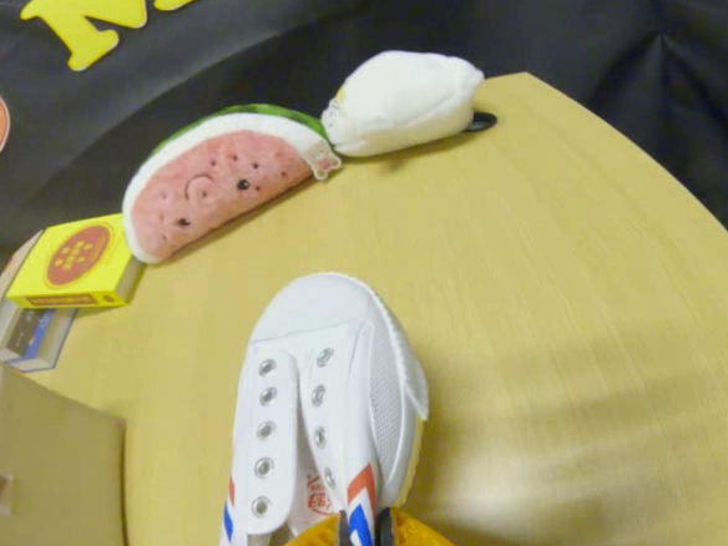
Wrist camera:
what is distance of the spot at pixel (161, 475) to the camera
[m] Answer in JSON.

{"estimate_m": 0.229}

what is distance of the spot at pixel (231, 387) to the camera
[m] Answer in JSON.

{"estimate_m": 0.268}

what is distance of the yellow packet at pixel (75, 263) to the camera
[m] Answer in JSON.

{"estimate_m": 0.471}

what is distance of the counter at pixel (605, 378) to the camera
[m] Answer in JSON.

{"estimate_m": 0.173}

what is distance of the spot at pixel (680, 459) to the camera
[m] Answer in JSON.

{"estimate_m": 0.124}

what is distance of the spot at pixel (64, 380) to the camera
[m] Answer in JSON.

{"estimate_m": 0.383}

